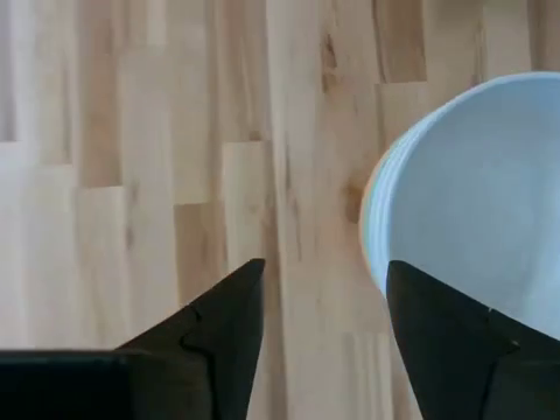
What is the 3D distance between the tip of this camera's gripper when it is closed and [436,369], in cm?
3.9

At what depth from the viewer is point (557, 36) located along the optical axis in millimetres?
304

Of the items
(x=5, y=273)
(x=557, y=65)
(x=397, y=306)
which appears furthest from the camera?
(x=5, y=273)

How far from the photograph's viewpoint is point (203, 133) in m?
0.325

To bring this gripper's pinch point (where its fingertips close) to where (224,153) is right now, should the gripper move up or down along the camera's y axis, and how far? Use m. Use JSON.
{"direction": "up", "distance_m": 0.068}

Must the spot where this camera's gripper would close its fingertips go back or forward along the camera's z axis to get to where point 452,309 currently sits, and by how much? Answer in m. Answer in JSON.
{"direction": "back", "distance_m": 0.036}

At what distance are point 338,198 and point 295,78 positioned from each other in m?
0.108

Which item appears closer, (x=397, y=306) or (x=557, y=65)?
(x=397, y=306)

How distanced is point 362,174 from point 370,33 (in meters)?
0.120

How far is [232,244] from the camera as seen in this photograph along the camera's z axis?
322mm

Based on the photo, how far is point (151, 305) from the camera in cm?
32.6

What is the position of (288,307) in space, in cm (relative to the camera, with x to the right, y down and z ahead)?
(0.8, 8.2, 31.8)

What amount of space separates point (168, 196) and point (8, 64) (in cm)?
18.2

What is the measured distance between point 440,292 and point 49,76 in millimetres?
370

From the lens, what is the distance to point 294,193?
31.9 cm

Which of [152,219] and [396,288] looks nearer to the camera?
[396,288]

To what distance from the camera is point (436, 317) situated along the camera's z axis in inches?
2.97

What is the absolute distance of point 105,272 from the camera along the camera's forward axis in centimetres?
32.9

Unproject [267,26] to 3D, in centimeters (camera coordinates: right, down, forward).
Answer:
(-1.0, -15.6, 32.2)

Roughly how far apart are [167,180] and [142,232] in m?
0.049

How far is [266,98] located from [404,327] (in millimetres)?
264

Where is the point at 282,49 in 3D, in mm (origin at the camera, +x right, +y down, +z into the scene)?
(3, -136, 321)

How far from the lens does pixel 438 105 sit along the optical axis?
0.310m

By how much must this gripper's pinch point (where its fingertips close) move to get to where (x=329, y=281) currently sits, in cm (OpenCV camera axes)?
(2.6, 4.0, 20.7)

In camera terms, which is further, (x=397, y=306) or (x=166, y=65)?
(x=166, y=65)

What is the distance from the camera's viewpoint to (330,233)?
316 mm

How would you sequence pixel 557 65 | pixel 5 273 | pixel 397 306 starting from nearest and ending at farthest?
pixel 397 306 < pixel 557 65 < pixel 5 273
